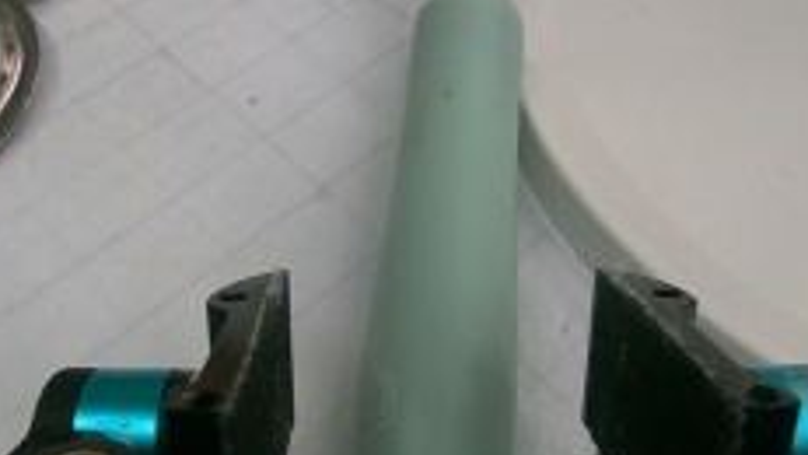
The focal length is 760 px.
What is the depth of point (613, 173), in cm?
14.2
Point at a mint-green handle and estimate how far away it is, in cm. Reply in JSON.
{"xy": [435, 306], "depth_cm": 9.1}
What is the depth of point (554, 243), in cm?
14.8
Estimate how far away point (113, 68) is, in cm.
17.9
